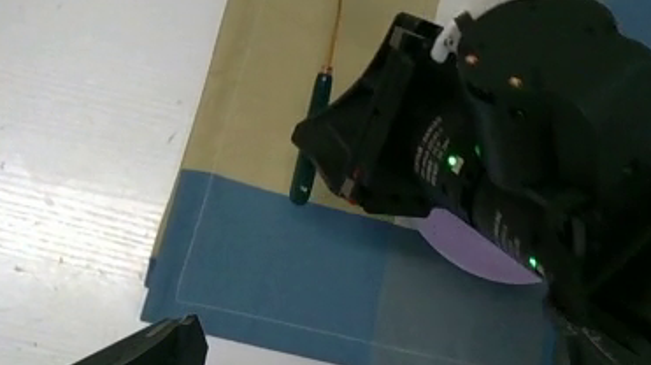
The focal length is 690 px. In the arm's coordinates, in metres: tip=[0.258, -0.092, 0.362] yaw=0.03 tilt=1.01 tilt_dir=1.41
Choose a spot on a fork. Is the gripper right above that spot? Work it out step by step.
Fork: at (327, 64)
Spot straight below the gripper: (253, 333)
Gap right in the picture ≈ 0.047 m
Gap up in the picture ≈ 0.198 m
Picture right, in the arm's axes = (cos(yaw), sin(yaw)) = (cos(0.03), sin(0.03)) = (1.000, 0.030)
Picture up, in the arm's axes = (-sin(yaw), cos(yaw)) = (-0.030, 1.000)
Move = gap right × picture right + gap up × picture up = 0.047 × (1.000, 0.030) + 0.198 × (-0.030, 1.000) = (0.041, 0.199) m
New position = tip + move = (0.258, -0.092) + (0.041, 0.199) = (0.299, 0.107) m
Length of the move = √(0.041² + 0.199²) = 0.203 m
Lined up (within 0.02 m)? 0.203 ≥ 0.02, so no
